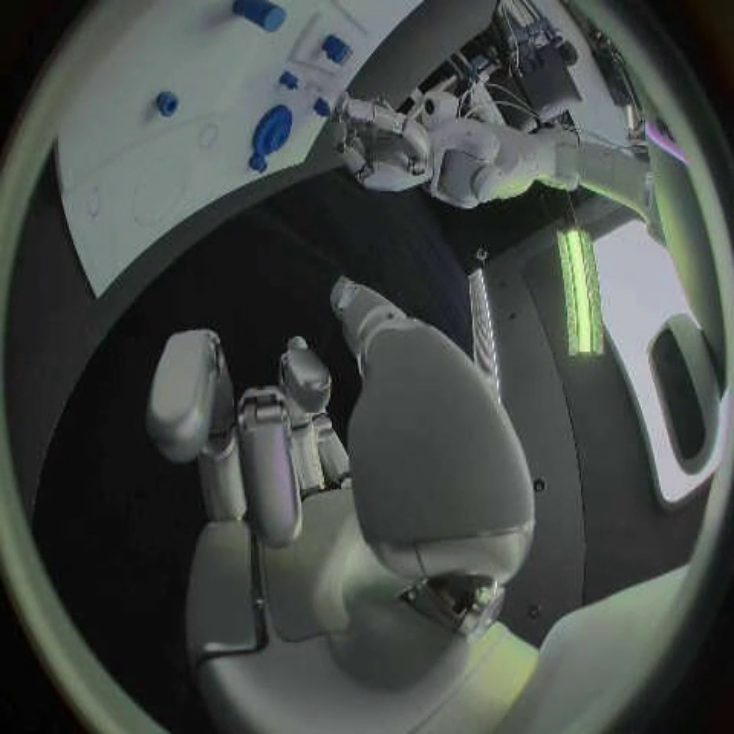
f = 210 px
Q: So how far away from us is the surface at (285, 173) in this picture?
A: about 13.0 in
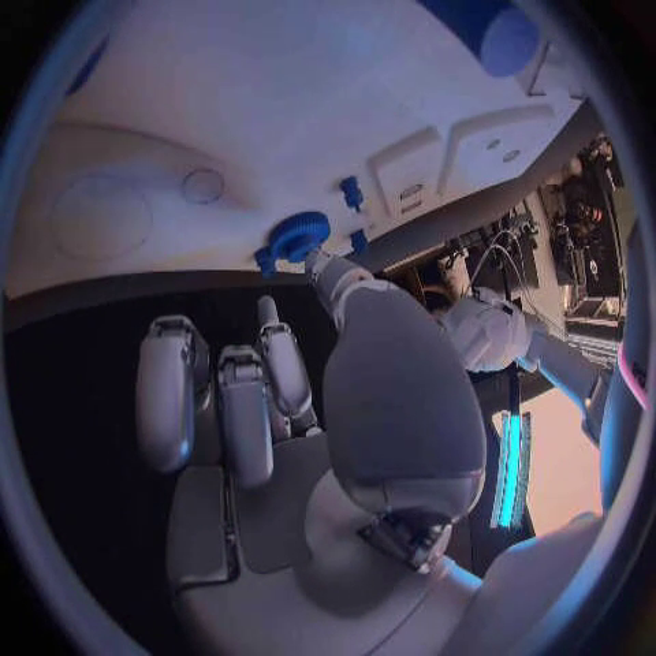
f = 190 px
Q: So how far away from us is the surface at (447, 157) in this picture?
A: about 4.1 in
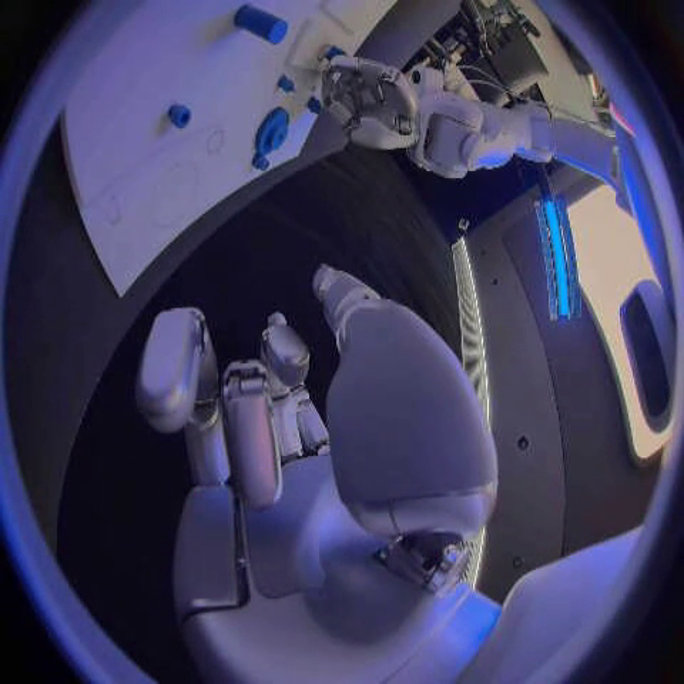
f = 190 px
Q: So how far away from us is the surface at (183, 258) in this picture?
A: about 8.8 in
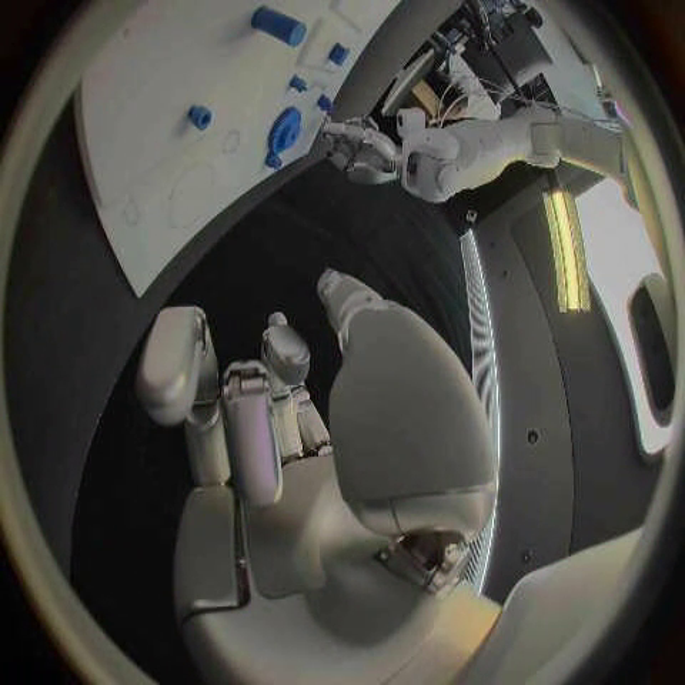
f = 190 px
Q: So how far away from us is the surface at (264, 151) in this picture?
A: about 8.2 in
